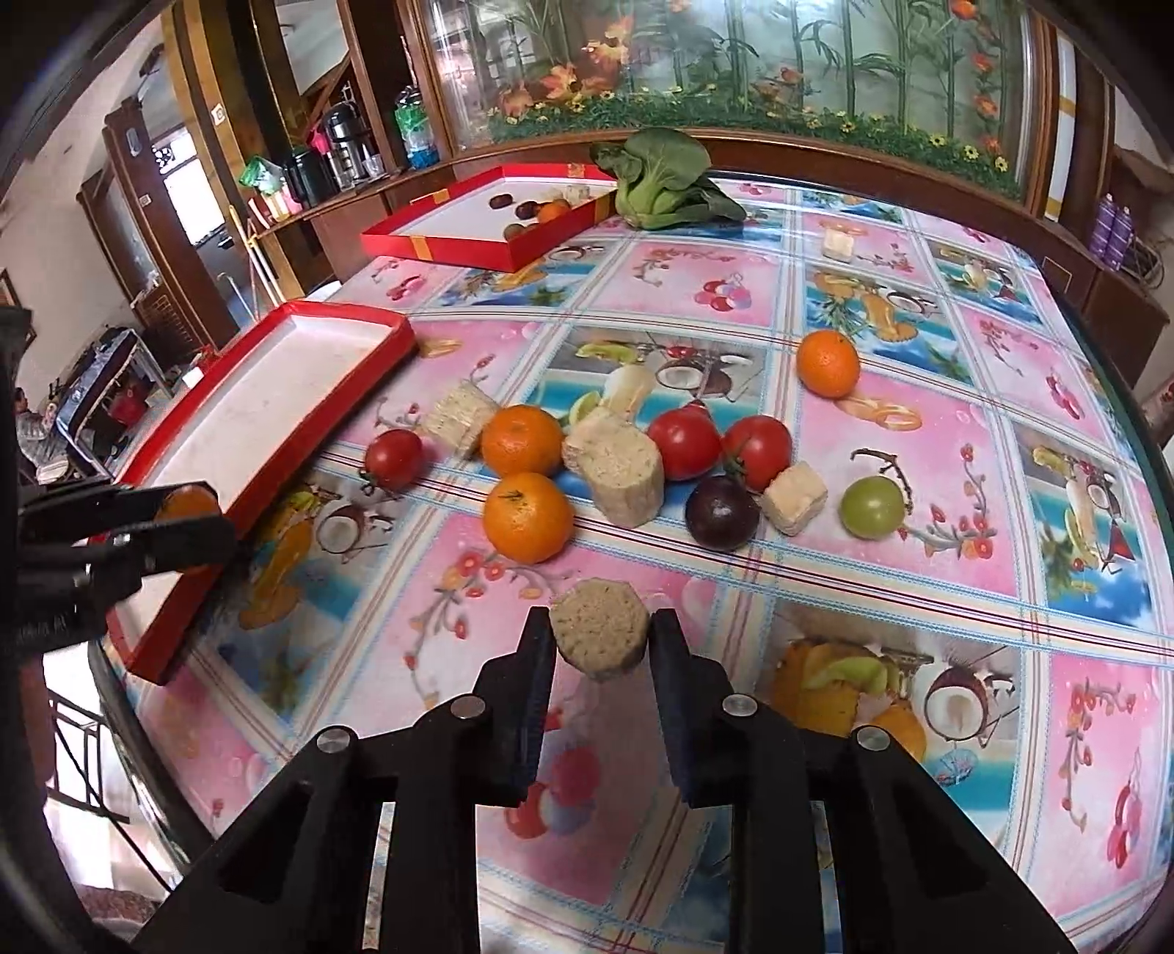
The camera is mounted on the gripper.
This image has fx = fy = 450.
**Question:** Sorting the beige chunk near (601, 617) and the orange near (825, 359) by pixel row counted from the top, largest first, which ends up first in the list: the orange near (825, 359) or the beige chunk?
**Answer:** The beige chunk

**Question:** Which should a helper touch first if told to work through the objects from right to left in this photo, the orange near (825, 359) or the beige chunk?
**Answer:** The orange

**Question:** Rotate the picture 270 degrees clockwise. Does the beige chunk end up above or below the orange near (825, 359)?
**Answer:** Below

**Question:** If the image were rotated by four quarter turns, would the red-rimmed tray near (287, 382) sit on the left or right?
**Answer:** Left

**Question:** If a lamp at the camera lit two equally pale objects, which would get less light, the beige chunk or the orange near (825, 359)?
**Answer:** The orange

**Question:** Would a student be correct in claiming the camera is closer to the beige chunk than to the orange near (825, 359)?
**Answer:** Yes

